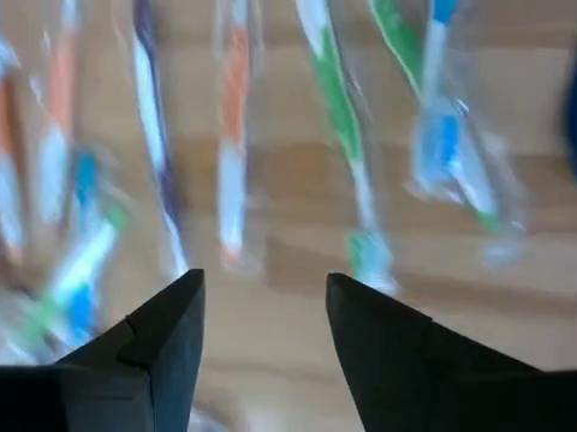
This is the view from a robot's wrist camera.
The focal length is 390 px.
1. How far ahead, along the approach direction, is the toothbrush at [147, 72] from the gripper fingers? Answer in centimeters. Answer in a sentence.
Looking down the gripper's axis, the fingertips are behind the toothbrush at [147, 72] by 12.1 centimeters.
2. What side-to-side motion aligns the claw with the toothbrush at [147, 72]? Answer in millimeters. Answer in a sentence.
The left/right displacement of the toothbrush at [147, 72] relative to the tool tip is 55 millimeters to the left.
